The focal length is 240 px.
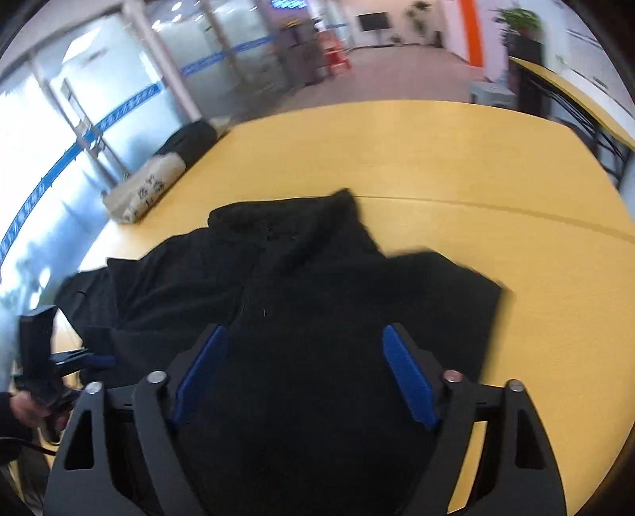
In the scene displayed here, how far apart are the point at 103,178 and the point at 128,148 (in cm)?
36.0

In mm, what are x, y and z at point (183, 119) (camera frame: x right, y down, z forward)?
(-1236, -1467, 1967)

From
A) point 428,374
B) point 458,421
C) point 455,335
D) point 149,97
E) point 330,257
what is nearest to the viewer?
point 458,421

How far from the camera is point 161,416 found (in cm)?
4.9

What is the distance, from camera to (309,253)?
253 mm

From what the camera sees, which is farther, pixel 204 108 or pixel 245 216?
pixel 204 108

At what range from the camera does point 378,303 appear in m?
0.202

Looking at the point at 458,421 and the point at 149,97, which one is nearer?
the point at 458,421

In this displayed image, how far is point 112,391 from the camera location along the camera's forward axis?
5.7 cm

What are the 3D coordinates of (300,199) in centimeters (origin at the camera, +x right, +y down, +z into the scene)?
(-0.6, -8.2, 31.1)

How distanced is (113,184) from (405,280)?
2267 millimetres

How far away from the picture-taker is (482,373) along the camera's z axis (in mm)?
138

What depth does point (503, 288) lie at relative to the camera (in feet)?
0.538

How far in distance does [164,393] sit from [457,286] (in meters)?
0.214

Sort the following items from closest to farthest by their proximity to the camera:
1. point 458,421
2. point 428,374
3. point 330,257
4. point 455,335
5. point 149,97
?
point 458,421 → point 428,374 → point 455,335 → point 330,257 → point 149,97

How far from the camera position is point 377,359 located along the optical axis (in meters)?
0.173

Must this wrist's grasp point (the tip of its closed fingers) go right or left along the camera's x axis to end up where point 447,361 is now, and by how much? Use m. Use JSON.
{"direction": "right", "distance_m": 0.106}

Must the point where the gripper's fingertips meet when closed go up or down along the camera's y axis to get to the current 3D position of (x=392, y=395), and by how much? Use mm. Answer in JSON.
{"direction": "down", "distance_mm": 60}

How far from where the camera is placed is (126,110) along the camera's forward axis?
1.426 metres

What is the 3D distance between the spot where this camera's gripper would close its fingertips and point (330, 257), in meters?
0.127

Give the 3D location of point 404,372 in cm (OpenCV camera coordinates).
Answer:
(3.8, 4.1, 8.2)

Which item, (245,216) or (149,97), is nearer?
(245,216)

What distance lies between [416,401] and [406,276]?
0.149m

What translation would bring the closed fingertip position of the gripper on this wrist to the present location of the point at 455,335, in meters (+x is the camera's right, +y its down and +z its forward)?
(0.117, 0.021, 0.032)

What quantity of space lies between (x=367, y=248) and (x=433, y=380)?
0.184m

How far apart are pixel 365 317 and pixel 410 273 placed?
56 millimetres

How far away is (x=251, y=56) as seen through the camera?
2438mm
